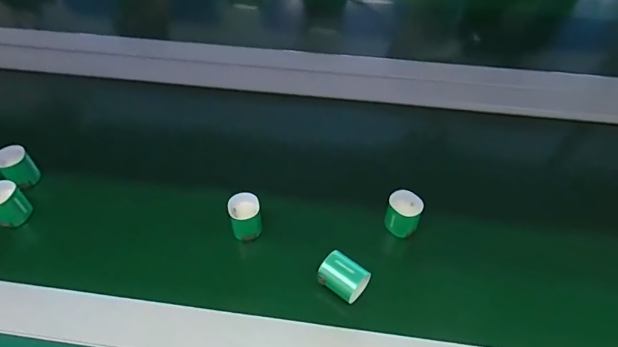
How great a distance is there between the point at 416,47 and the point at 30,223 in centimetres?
98.5

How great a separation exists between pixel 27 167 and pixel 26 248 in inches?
3.35

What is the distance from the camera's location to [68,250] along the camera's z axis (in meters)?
0.463

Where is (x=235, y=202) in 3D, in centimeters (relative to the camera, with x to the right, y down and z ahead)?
(-6.9, 2.7, 40.3)

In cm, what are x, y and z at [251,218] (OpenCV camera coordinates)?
(-5.3, 4.2, 40.3)

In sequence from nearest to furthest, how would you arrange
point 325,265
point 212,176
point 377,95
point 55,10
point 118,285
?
point 325,265 < point 118,285 < point 212,176 < point 377,95 < point 55,10

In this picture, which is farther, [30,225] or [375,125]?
[375,125]

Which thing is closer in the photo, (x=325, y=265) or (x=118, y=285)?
(x=325, y=265)

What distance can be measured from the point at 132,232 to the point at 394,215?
294mm

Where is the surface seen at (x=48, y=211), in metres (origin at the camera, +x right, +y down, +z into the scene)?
(-0.279, 0.041, 0.465)

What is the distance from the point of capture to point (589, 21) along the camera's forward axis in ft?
2.834

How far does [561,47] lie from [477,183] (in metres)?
0.448

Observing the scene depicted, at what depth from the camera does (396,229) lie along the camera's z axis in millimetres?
410

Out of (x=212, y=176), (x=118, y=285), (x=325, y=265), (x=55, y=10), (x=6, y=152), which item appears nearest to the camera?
(x=325, y=265)

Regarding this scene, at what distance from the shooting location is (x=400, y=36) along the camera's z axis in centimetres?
113.5

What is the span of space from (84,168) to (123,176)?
0.136 feet

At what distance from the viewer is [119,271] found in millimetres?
480

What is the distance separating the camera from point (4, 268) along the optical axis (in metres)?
0.441

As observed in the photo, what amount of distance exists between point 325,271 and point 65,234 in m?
0.295

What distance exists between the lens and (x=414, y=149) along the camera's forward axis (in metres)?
0.679

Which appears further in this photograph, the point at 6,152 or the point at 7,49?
the point at 7,49

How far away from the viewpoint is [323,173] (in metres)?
0.644

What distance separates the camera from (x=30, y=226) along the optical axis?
450mm
